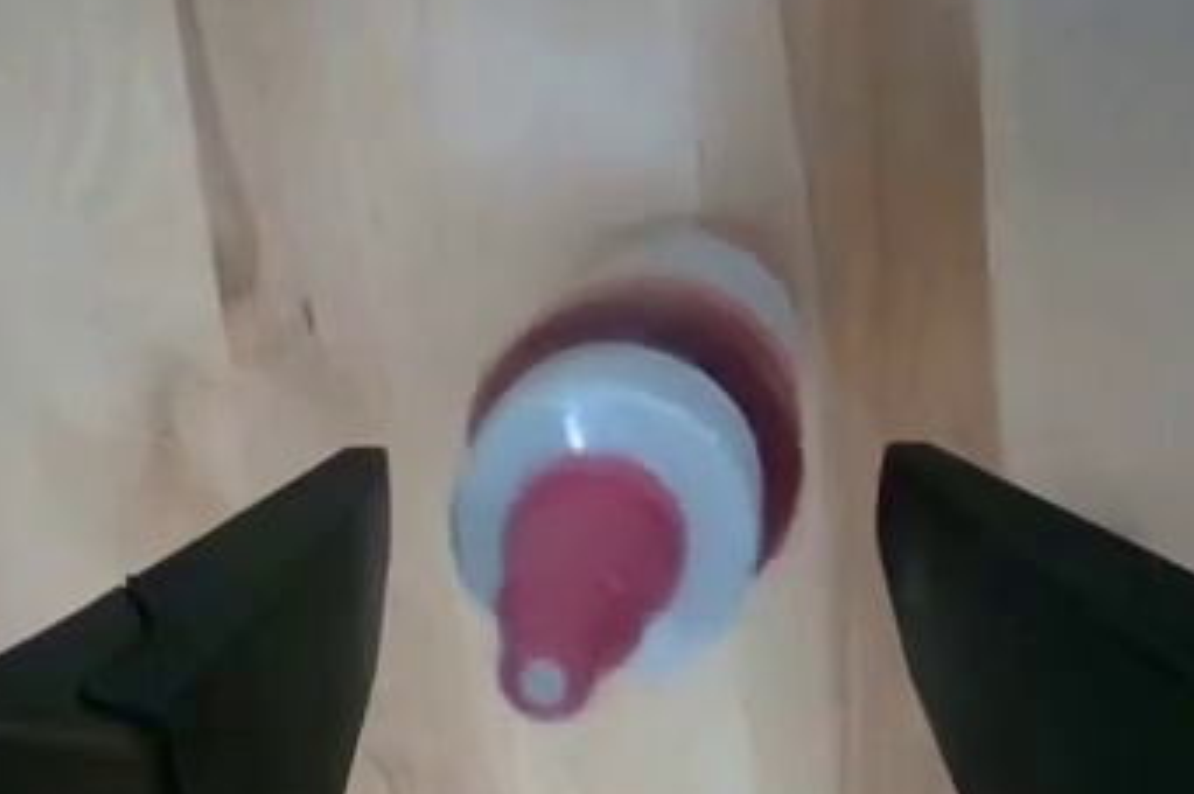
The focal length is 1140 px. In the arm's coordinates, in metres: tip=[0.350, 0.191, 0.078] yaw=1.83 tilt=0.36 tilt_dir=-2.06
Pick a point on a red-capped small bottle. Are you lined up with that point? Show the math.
Red-capped small bottle: pixel (621, 487)
Where the gripper would land: (646, 502)
Gap right in the picture ≈ 0.000 m
Gap up in the picture ≈ 0.005 m
Picture right, in the arm's axes = (cos(yaw), sin(yaw)) = (cos(1.83), sin(1.83)) = (-0.256, 0.967)
Picture up, in the arm's axes = (-sin(yaw), cos(yaw)) = (-0.967, -0.256)
Move = gap right × picture right + gap up × picture up = 0.000 × (-0.256, 0.967) + 0.005 × (-0.967, -0.256) = (-0.005, -0.001) m
Goal = tip + move = (0.350, 0.191) + (-0.005, -0.001) = (0.345, 0.190) m
Distance to move = √((-0.005)² + (-0.001)²) = 0.005 m
Lined up (within 0.02 m)? 0.005 < 0.02, so yes
